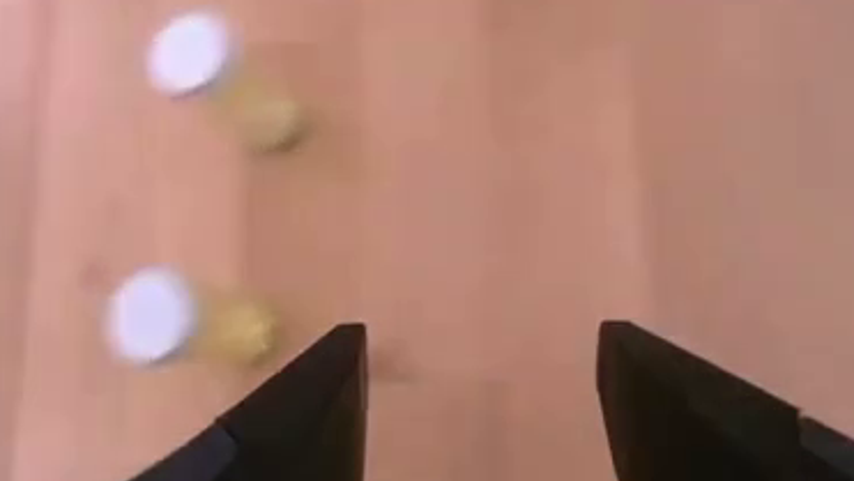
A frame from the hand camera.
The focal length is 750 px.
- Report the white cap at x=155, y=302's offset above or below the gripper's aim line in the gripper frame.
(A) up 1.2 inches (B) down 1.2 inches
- (B)
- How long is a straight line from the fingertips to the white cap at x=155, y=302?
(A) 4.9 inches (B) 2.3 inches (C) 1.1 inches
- (A)
